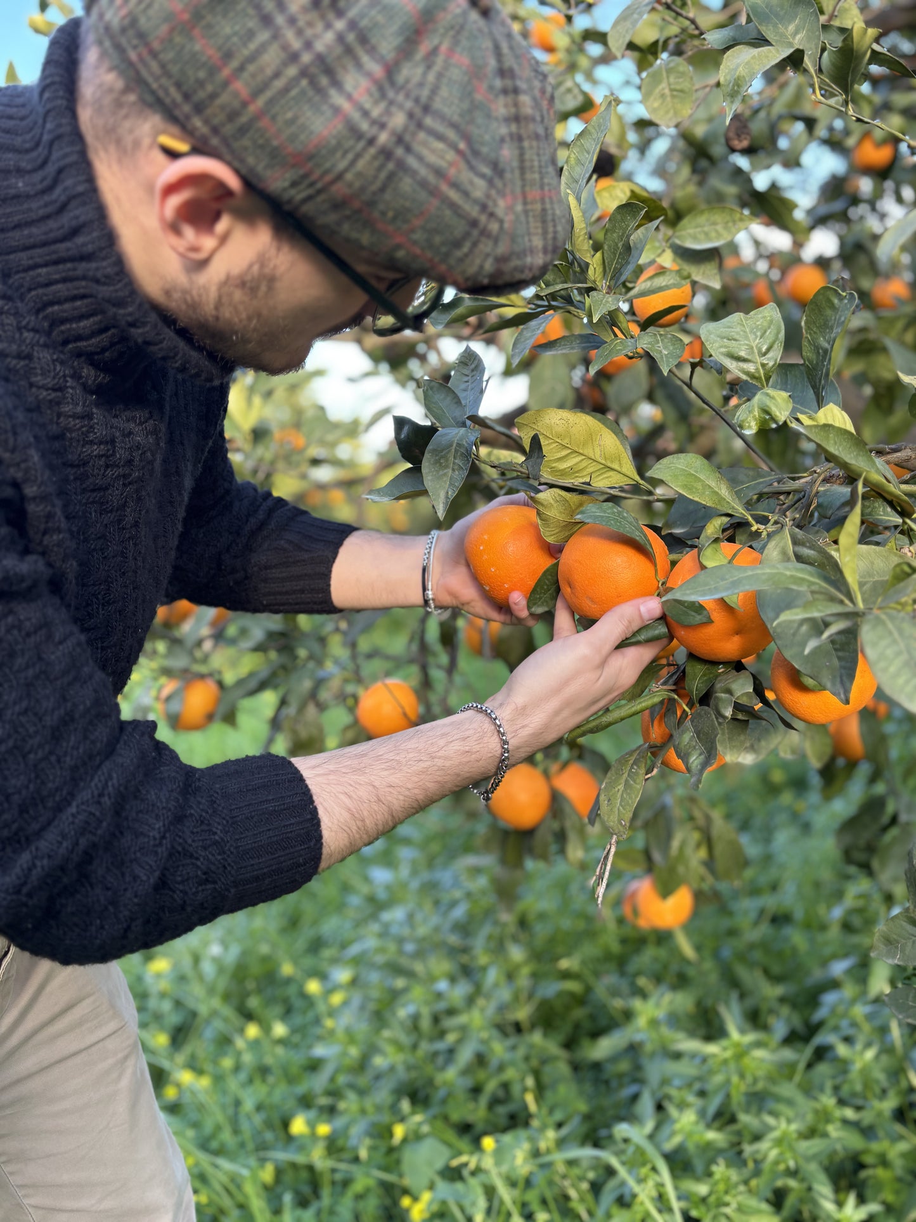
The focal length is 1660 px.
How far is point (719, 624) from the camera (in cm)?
93.5
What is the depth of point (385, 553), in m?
1.239
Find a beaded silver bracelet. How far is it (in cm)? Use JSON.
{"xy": [504, 751], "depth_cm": 103.2}
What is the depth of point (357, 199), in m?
0.864
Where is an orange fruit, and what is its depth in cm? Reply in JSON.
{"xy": [724, 617], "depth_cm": 93.3}
